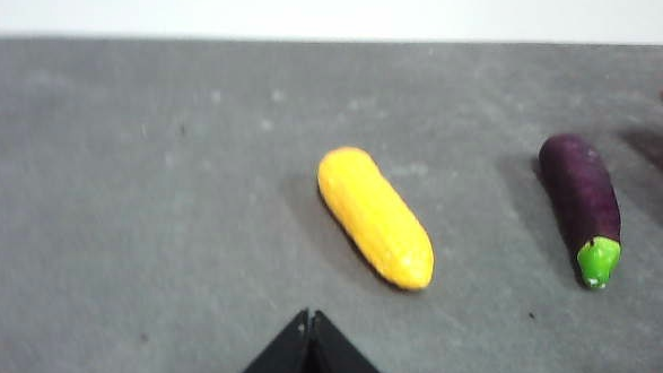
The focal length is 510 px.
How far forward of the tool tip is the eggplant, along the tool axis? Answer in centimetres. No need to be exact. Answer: 22 centimeters.
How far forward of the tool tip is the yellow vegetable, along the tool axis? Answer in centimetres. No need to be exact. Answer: 18 centimeters.
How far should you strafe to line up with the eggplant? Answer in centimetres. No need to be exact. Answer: Right by 19 centimeters.
